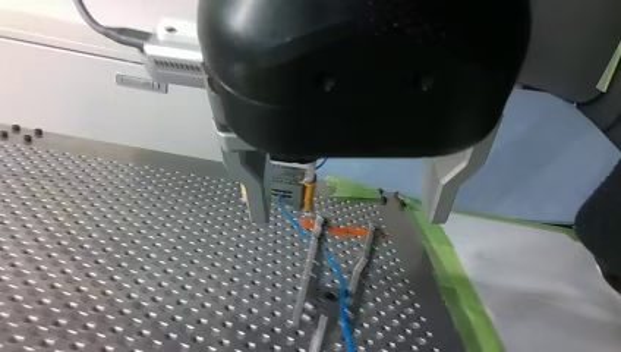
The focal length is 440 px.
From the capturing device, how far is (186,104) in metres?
1.04

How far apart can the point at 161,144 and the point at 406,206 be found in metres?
0.67

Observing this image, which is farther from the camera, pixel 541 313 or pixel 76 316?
pixel 541 313

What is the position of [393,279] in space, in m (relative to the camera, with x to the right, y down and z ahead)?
(0.083, 0.096, 0.477)

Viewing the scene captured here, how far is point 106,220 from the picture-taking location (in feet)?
1.51

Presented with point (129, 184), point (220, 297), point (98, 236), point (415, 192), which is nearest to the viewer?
point (220, 297)

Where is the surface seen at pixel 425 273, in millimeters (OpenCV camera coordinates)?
(124, 94, 501)

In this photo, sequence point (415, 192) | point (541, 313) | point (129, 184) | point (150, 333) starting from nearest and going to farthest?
1. point (150, 333)
2. point (541, 313)
3. point (129, 184)
4. point (415, 192)

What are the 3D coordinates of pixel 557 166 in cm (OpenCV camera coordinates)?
(46.5, -4.5, 86.0)

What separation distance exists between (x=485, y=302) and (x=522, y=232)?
259 millimetres

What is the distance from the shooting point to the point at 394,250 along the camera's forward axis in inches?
21.13

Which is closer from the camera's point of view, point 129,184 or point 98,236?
point 98,236

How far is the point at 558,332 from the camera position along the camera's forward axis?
467 mm

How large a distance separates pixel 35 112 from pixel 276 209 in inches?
31.37

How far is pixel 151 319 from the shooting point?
1.152 feet

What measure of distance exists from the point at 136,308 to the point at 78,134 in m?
0.86

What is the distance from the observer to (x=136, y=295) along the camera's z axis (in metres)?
0.37

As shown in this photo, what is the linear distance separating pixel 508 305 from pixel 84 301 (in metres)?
0.42

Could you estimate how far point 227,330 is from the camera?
356mm

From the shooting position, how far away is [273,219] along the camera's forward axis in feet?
1.77

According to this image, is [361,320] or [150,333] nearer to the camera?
[150,333]

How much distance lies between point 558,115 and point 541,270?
0.56m

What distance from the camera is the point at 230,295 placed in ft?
1.32
